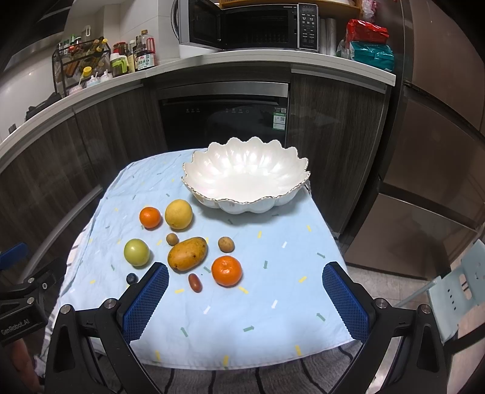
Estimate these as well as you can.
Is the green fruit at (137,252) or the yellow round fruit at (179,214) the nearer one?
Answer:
The green fruit.
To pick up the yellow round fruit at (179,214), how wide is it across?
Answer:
5.6 cm.
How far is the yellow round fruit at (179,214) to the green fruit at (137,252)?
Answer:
10.5 cm.
